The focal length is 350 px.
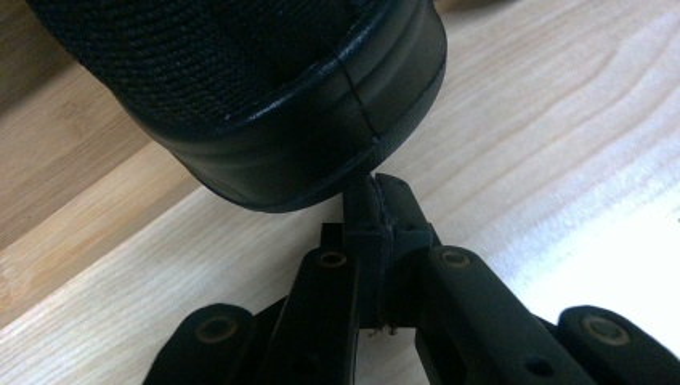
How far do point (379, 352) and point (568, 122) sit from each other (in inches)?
3.55

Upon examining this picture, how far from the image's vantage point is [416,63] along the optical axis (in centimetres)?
8.5

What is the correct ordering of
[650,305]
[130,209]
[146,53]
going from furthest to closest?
[130,209], [650,305], [146,53]

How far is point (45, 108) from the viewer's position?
142mm

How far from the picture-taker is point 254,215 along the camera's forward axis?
0.394 feet

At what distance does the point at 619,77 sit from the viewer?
0.348 feet

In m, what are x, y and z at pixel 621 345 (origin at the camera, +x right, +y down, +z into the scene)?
(0.043, 0.023, 0.053)

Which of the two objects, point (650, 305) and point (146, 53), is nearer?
point (146, 53)

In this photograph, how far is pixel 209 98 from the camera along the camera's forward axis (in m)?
0.071

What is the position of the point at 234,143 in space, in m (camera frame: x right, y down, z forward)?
(-0.024, -0.011, 0.079)

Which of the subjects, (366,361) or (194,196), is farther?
(194,196)

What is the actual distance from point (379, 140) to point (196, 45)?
4.6cm

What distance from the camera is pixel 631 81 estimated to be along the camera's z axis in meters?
0.105

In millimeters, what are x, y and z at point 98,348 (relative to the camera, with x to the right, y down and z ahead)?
(-85, 55, 121)

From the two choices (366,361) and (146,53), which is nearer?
(146,53)

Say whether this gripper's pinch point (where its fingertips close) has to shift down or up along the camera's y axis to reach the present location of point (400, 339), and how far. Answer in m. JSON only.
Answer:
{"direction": "down", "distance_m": 0.036}

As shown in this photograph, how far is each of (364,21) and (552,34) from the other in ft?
0.257

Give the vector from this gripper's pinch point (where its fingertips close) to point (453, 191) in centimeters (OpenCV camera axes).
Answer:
(2.6, -0.8, -0.5)

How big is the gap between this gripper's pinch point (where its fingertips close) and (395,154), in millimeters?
22

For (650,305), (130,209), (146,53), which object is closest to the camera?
(146,53)

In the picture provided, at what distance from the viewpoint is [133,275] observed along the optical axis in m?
0.125

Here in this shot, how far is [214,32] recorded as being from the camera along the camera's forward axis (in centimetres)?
6.3

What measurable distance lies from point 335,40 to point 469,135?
60mm

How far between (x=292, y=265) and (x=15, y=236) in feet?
0.354

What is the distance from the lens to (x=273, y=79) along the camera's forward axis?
71 mm

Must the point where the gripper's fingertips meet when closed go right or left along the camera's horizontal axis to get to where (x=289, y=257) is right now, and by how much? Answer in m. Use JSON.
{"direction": "left", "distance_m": 0.026}

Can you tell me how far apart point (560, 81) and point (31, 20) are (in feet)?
0.703
